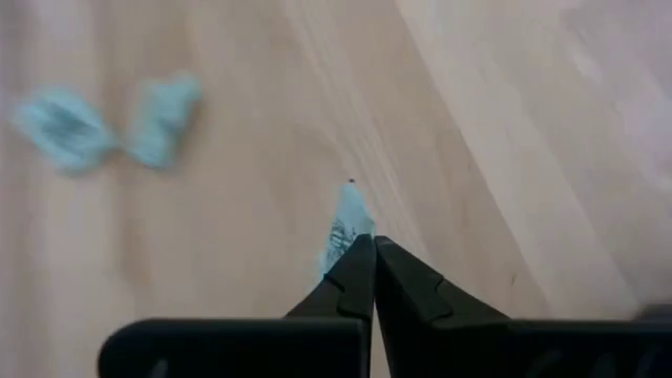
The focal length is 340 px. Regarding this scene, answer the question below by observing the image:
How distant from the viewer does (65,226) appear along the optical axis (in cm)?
17.1

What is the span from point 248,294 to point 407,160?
0.11 metres

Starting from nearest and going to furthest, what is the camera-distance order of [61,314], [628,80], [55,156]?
1. [61,314]
2. [55,156]
3. [628,80]

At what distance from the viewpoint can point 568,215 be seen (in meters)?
0.18

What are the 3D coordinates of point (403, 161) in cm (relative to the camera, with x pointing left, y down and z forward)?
(-3.7, -1.7, 19.2)

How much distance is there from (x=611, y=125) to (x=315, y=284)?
0.20 metres

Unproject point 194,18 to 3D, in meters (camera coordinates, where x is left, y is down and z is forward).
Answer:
(0.093, -0.112, 0.219)

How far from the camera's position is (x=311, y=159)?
190 mm

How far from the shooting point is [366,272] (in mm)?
77

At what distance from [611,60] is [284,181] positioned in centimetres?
22.9

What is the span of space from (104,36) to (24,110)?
0.06m

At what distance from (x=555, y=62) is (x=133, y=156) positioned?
0.27m

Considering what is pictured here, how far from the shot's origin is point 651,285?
174mm

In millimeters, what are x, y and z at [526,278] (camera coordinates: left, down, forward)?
(-97, 45, 173)

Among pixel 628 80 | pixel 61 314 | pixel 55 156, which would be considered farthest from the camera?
pixel 628 80

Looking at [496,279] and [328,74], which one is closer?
[496,279]

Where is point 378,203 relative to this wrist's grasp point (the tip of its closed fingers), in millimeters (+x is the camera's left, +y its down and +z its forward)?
(-12, -12, 74)

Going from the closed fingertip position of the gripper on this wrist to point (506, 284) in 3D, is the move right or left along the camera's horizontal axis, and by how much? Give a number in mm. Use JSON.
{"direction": "right", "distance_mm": 75}

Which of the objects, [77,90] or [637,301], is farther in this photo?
[77,90]

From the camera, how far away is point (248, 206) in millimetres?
179

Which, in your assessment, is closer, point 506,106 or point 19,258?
point 19,258

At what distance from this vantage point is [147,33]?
8.41 inches

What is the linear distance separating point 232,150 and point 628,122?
24.0 centimetres

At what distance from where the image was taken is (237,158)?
0.616ft

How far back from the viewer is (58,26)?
0.21 m

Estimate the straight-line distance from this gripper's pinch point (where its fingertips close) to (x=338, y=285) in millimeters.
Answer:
40

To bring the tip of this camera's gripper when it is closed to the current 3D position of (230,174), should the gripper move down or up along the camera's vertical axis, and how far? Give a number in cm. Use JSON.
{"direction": "up", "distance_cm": 2.7}
